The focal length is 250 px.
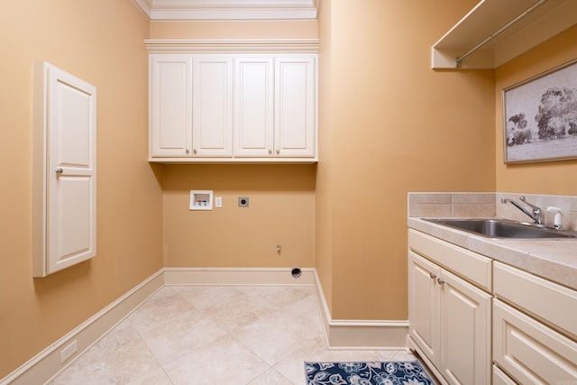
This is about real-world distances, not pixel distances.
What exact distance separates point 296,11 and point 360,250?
2565 mm

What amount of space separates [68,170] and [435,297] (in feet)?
7.64

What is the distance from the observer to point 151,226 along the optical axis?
264 centimetres

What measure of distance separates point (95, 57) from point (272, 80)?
145 cm

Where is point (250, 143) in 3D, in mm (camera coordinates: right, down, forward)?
(-392, -498, 2553)

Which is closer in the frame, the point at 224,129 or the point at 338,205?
the point at 338,205

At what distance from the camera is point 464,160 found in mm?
1745

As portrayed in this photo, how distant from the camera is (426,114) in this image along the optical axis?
173 cm

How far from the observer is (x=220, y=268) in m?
2.88

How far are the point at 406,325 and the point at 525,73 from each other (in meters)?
1.80

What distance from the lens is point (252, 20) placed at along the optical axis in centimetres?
270

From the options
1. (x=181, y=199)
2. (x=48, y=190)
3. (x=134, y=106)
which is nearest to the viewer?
(x=48, y=190)

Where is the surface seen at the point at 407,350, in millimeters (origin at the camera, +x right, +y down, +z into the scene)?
(823, 1087, 1719)

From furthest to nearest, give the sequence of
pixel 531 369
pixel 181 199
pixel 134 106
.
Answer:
pixel 181 199
pixel 134 106
pixel 531 369

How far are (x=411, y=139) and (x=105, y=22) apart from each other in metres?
2.52

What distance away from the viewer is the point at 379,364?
160cm

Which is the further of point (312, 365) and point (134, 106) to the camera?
point (134, 106)

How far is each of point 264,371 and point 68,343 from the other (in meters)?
1.28

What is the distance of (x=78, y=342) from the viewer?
66.1 inches

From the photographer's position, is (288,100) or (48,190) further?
(288,100)

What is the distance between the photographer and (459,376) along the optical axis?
1.22m

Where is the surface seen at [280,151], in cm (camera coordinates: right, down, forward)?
(-8, -43, 256)

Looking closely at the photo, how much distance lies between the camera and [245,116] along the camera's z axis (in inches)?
100
